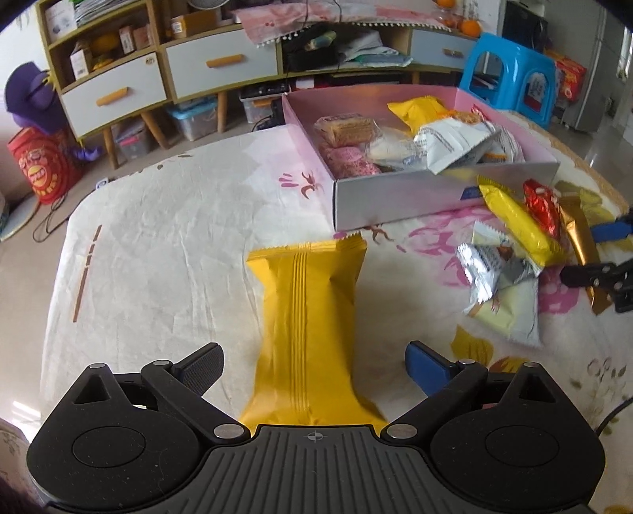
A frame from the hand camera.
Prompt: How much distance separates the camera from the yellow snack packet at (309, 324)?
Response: 13 cm.

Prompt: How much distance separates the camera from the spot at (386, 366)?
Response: 16 cm.

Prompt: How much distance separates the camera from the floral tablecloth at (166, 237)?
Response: 22 cm.

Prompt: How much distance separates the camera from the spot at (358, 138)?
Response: 23 cm.

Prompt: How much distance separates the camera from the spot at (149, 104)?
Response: 75 cm.

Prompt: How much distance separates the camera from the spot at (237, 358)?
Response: 16 cm.

